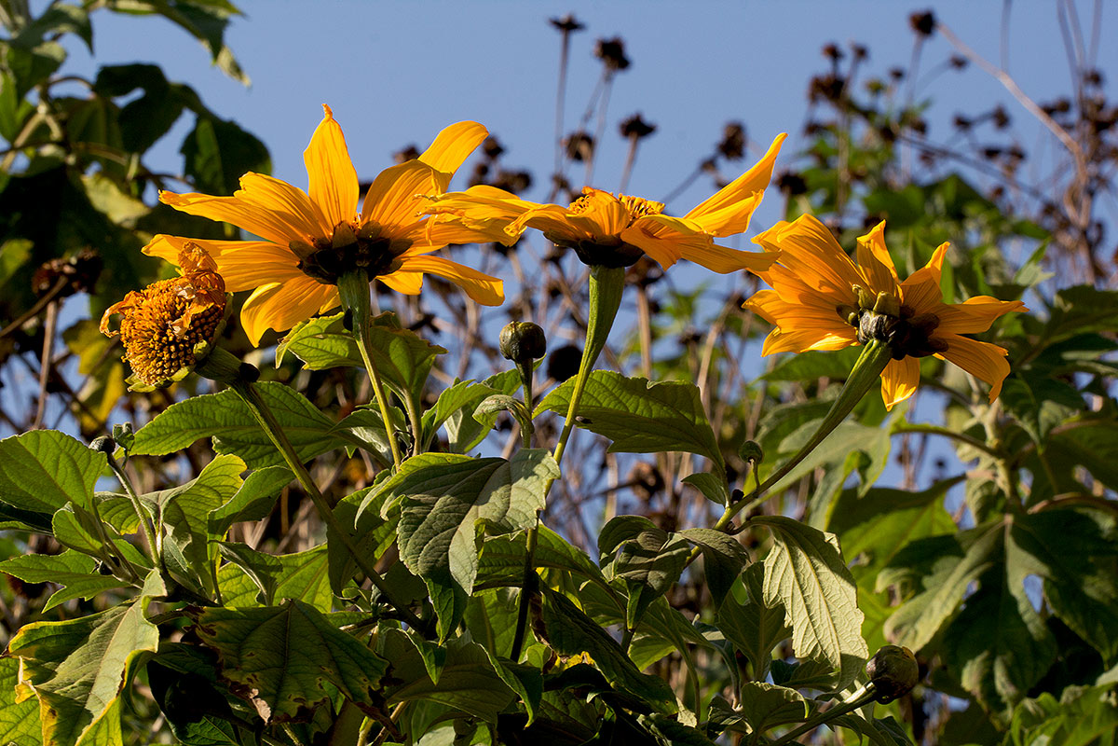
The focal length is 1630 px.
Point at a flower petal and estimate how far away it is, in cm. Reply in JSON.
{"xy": [235, 259], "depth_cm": 47.6}
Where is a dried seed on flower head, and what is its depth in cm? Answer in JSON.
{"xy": [171, 321], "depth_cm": 44.9}
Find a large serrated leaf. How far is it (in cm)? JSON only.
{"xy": [239, 427], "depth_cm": 49.3}
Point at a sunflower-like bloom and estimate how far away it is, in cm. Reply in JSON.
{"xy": [626, 222], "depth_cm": 46.8}
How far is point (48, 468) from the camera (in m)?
0.463
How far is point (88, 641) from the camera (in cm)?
42.1
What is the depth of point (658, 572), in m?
0.432
